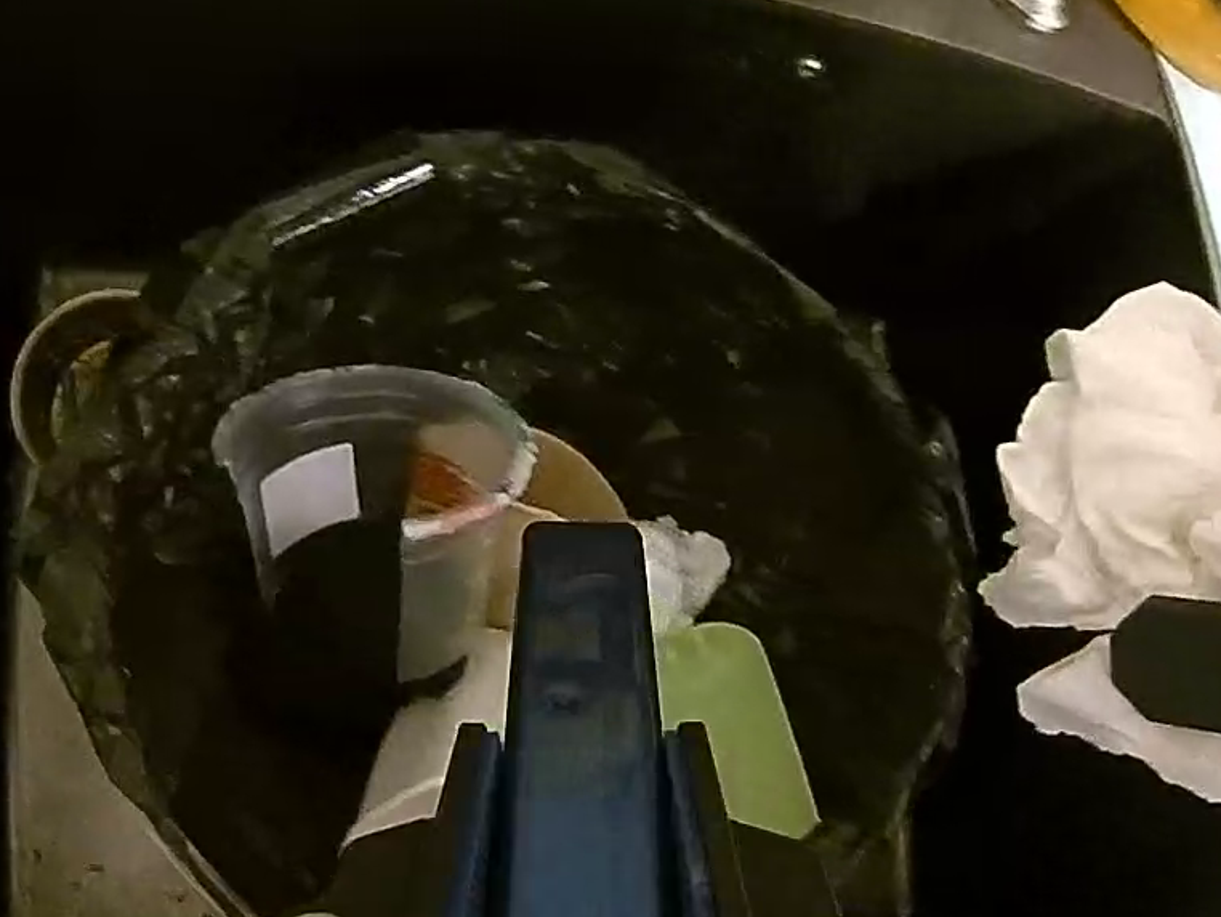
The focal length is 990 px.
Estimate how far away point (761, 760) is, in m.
0.309
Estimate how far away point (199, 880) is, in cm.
21.4
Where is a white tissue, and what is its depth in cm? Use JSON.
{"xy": [1175, 462], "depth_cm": 11.4}
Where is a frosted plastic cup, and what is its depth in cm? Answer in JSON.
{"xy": [356, 462], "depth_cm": 32.4}
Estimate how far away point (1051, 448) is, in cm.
12.1
